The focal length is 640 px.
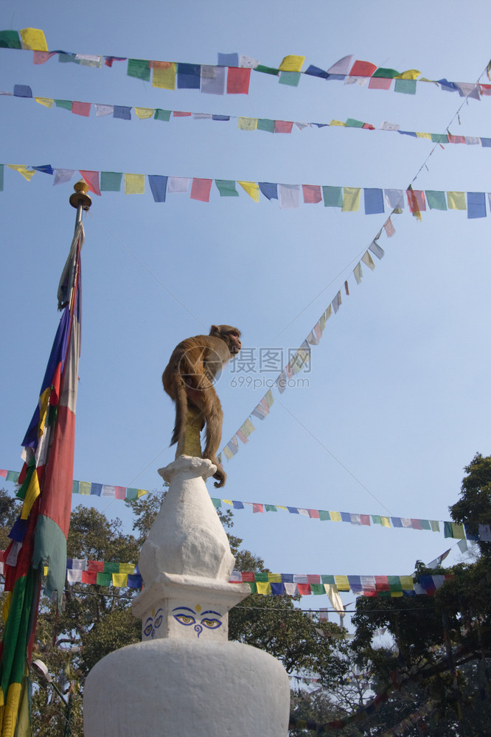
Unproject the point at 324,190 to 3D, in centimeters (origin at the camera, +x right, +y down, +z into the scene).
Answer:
(84, -188, 675)

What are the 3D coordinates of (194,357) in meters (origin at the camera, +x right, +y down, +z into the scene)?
(-0.40, -0.08, 4.99)

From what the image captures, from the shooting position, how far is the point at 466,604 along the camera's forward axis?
11.3 metres

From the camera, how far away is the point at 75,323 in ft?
18.8

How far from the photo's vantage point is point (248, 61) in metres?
5.79

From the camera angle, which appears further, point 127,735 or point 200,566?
point 200,566

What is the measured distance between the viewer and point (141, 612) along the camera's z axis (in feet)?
13.8

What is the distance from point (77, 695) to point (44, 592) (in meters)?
6.75

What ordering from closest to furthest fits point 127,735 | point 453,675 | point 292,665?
1. point 127,735
2. point 453,675
3. point 292,665

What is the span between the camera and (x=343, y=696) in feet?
74.2

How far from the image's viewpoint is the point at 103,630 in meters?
13.4

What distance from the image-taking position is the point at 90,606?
52.7 ft

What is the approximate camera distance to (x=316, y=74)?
586 cm

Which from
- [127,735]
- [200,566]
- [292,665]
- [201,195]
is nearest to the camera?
[127,735]

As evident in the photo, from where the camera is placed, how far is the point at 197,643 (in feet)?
11.8

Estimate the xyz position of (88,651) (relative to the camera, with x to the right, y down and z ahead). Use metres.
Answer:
(-3.27, 5.90, 13.32)

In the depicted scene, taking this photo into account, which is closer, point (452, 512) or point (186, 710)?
point (186, 710)

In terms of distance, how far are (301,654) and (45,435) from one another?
1097 cm

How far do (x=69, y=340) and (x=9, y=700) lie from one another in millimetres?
2821

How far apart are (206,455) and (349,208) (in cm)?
341

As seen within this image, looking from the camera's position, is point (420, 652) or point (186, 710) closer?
point (186, 710)

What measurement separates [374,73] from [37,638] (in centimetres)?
1148

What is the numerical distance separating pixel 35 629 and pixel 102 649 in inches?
374
